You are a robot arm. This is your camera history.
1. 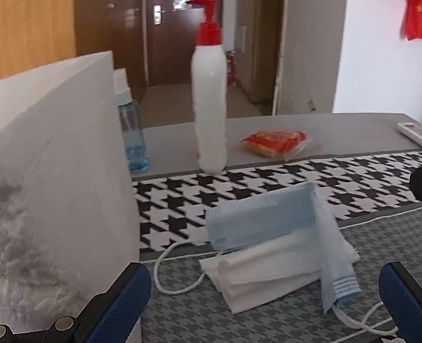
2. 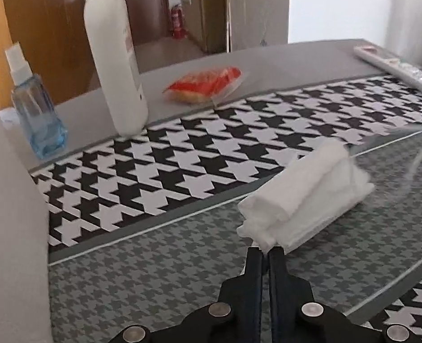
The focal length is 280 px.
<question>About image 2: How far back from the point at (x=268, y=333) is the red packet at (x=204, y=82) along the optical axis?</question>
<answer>0.169 meters</answer>
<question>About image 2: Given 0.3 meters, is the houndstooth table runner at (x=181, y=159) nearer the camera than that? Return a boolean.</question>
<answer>true</answer>
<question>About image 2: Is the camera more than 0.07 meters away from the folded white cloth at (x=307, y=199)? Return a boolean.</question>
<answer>true</answer>
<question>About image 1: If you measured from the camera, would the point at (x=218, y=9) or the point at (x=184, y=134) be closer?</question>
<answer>the point at (x=184, y=134)</answer>
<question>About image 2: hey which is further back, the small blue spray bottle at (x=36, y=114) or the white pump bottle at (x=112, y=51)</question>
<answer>the small blue spray bottle</answer>
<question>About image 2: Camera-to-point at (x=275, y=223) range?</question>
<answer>0.119 meters</answer>
